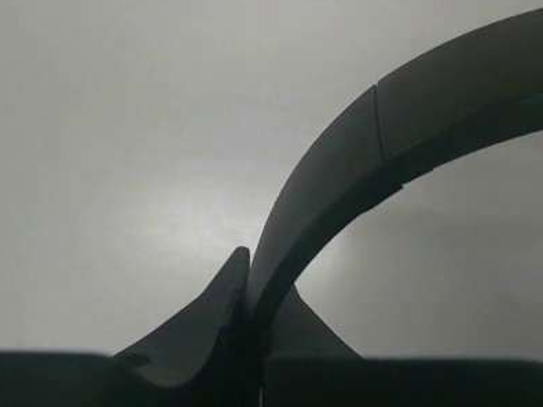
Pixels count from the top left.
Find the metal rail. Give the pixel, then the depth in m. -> Metal rail not visible.
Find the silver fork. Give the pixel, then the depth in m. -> Not found.
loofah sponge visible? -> Nope.
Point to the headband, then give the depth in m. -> (499, 69), 0.064 m
